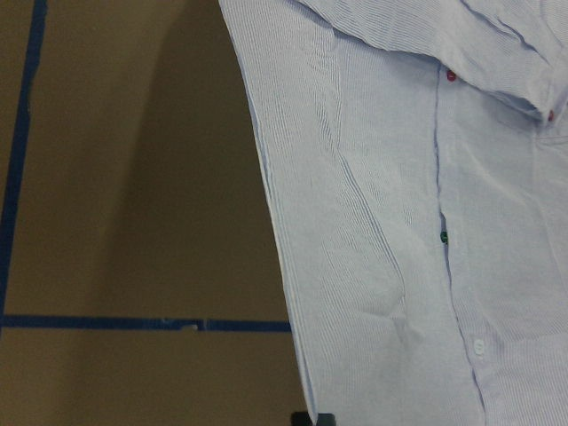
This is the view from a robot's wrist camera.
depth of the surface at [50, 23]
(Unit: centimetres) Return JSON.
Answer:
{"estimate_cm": 34.0}
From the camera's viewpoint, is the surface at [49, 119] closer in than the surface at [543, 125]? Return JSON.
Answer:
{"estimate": true}
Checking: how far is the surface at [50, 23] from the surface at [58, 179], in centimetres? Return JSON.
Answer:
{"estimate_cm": 13.0}
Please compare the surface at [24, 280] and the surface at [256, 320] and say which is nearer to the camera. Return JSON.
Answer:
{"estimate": "surface at [24, 280]"}
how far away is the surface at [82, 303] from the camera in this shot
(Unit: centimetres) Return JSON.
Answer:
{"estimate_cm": 33.5}
